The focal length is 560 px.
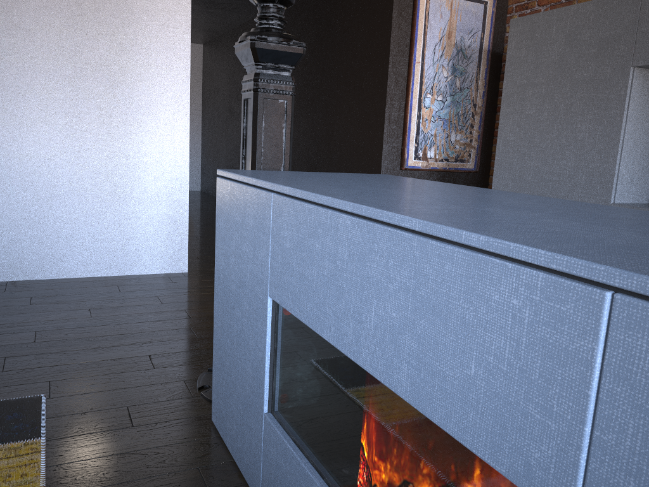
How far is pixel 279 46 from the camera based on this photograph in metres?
1.88

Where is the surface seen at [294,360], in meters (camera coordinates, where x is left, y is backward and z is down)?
(0.07, -1.25, 0.25)

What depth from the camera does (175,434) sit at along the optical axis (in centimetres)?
179

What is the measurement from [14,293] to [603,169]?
337 cm

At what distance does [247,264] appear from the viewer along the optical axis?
58.0 inches

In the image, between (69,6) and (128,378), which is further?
(69,6)

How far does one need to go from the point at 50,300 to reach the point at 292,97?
198cm

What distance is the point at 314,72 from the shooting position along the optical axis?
216 inches

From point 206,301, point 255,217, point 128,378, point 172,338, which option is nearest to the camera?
point 255,217

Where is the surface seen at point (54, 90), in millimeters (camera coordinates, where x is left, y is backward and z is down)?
(1606, -3348, -930)

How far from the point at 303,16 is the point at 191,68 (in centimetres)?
417

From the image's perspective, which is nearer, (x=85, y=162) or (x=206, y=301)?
(x=206, y=301)

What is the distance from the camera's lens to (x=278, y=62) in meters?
1.91

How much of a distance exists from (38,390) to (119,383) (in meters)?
0.27

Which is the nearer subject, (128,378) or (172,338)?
(128,378)

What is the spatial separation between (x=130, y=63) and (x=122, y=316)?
1.63m

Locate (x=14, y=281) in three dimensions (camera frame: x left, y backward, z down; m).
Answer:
(1.89, -3.42, 0.21)

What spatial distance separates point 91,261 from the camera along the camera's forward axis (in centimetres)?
362

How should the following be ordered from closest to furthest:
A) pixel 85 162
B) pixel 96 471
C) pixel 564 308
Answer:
pixel 564 308, pixel 96 471, pixel 85 162

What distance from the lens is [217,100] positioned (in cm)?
862

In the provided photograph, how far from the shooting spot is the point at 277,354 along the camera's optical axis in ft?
4.43

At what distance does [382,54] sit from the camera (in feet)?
14.3

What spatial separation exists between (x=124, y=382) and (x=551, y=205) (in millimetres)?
1690
